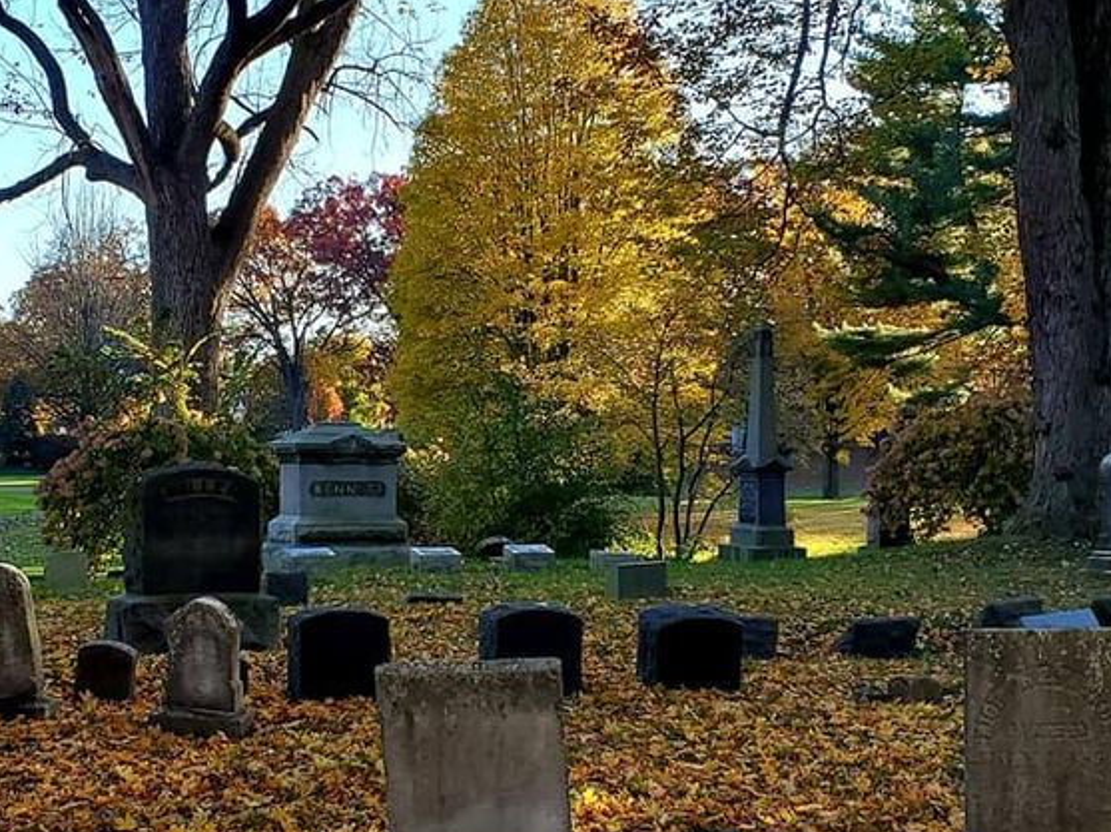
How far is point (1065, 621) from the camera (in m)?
7.070
